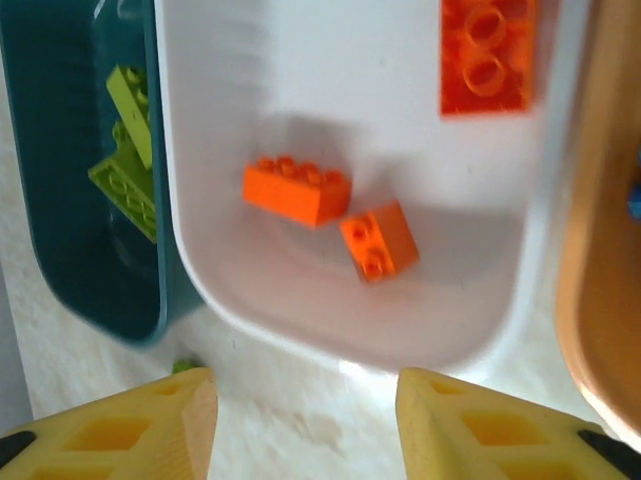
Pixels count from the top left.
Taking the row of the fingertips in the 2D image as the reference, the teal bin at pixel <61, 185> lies above it.
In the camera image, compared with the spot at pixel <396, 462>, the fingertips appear higher.
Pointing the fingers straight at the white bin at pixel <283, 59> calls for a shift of 1.1cm to the left and 5.9cm up.
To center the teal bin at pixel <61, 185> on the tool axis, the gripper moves 18.8cm to the left and 3.4cm down.
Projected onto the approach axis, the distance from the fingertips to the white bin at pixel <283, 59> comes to 17.3cm.
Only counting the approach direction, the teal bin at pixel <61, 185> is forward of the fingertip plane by 23.6cm.
